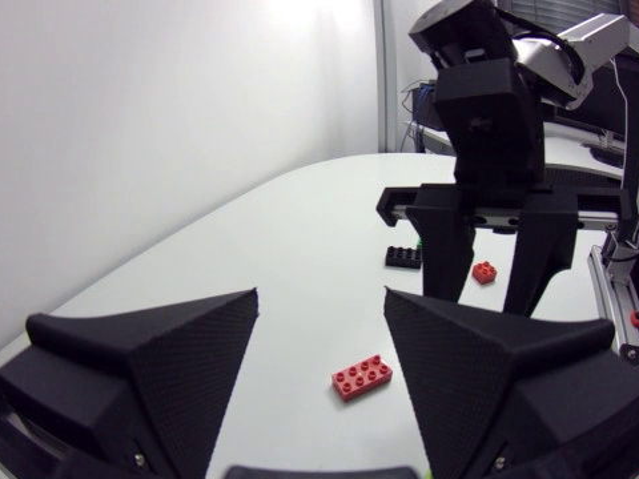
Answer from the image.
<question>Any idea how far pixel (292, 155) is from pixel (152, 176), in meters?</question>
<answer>About 0.501 meters</answer>
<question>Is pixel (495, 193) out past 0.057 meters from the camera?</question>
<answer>Yes</answer>
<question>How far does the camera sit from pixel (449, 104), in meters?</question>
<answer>About 0.123 meters</answer>
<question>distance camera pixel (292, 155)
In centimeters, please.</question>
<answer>About 98.4 centimeters</answer>
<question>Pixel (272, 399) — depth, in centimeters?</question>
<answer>About 31.6 centimeters</answer>
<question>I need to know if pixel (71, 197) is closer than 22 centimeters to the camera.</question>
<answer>No</answer>
